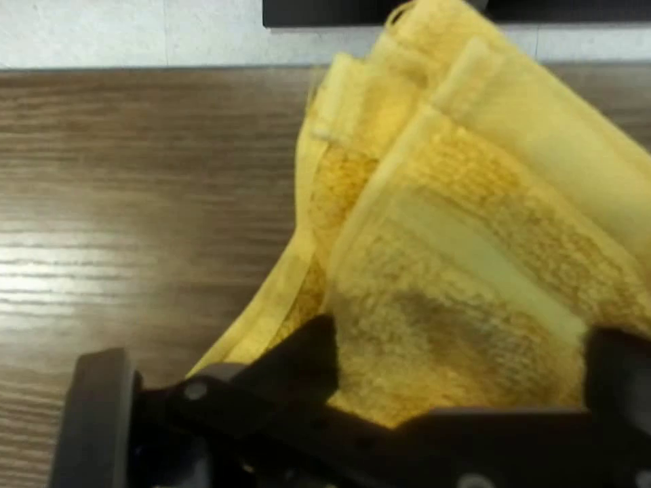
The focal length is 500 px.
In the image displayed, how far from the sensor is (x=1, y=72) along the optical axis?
0.157 meters

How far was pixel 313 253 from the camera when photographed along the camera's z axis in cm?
13.7

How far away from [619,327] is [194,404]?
0.348ft

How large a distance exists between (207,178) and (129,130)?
28mm

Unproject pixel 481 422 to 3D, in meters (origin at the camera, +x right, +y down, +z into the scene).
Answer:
(0.029, 0.033, 0.091)

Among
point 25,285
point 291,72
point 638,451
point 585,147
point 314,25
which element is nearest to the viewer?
point 638,451

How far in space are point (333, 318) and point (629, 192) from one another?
0.264 feet

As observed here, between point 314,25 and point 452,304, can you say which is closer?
point 452,304

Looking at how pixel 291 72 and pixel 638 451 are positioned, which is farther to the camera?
pixel 291 72

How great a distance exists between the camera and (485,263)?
125 mm

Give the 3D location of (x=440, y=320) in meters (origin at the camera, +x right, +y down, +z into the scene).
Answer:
(0.030, 0.020, 0.130)

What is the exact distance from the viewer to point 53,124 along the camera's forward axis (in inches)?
6.24

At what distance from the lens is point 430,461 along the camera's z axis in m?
0.071

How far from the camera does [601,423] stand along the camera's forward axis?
0.089 meters

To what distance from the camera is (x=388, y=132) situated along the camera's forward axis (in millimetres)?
125

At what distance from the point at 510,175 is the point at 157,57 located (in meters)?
0.889

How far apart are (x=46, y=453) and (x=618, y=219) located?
196 mm

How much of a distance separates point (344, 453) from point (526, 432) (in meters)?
0.034

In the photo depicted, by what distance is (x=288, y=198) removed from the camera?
0.468ft

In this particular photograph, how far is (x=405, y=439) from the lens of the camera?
0.078 m

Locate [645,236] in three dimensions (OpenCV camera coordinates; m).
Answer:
(0.077, -0.002, 0.114)

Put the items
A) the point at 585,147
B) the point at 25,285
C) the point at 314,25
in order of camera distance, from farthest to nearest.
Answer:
the point at 314,25 → the point at 25,285 → the point at 585,147

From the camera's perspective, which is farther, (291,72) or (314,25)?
(314,25)
